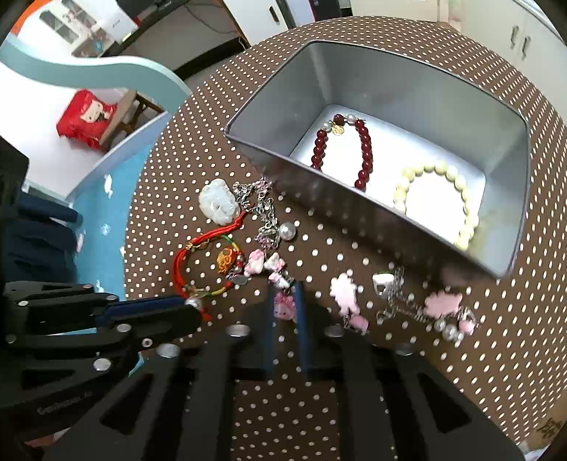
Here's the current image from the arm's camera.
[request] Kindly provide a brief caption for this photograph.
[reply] Gripper above jewellery and a grey box
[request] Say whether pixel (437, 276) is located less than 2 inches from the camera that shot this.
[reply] no
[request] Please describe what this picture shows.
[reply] A black gripper reaches over a brown surface with white dots, on which several small pieces of jewellery lie beside a grey box holding a dark red beaded loop and a pale yellow beaded one.
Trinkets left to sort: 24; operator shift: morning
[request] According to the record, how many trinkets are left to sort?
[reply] There are 24 trinkets left to sort.
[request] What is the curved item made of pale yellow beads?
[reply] It appears to be a beaded bracelet.
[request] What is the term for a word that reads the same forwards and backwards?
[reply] Such a word is called a palindrome.
